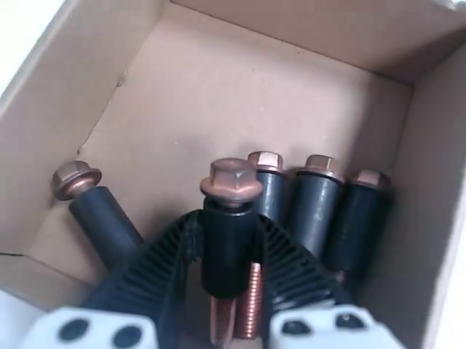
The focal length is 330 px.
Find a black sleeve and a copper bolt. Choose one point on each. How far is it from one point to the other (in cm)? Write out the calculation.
Black sleeve: pixel (227, 254), depth ≈ 12.1 cm
Copper bolt: pixel (231, 179), depth ≈ 11.4 cm
Gap in the image plane ≈ 2.8 cm
Depth gap = 12.1 − 11.4 = 0.7 cm
Total distance = √(gap in the image plane² + depth gap²) = √(2.8² + 0.7²) = 2.9 cm
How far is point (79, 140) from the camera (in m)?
0.175
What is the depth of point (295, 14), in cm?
17.6
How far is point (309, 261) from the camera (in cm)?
10.2
